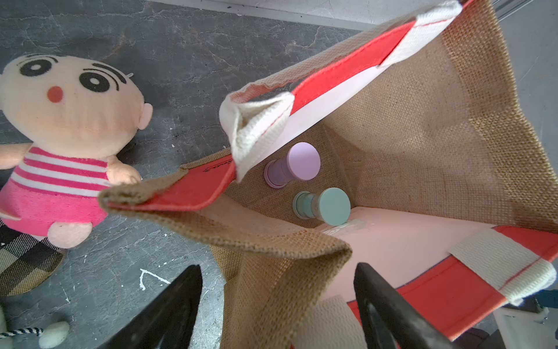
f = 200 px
If the gripper must move away from the pink plush doll, should it shift right or left in this view?
Answer:
Right.
From the wrist camera's view, which side of the pink plush doll faces toward the gripper: left or right?
Answer:
Right.
